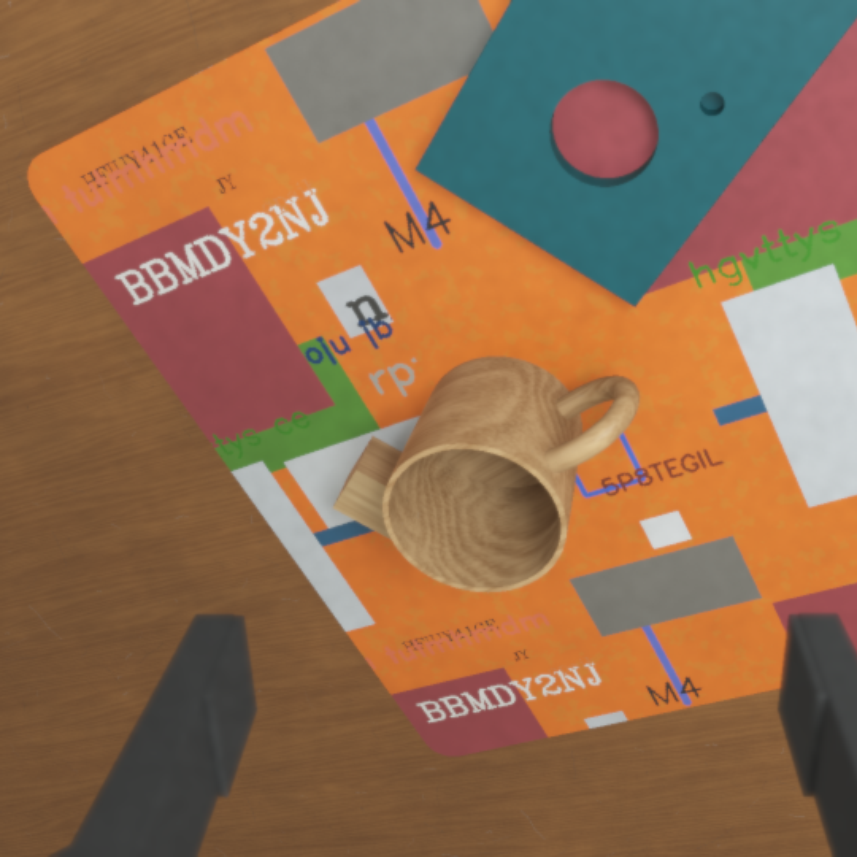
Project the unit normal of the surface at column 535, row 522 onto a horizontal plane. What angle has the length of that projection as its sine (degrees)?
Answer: 88
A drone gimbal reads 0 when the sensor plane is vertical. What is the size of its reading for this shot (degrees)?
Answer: 54
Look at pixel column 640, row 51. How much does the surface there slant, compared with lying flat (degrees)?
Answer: 0
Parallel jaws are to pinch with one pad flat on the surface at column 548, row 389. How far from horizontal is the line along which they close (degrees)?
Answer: 2
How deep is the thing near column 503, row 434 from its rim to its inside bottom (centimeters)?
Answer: 7
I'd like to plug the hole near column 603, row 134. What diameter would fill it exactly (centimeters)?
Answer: 4
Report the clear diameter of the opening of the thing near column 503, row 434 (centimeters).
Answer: 7
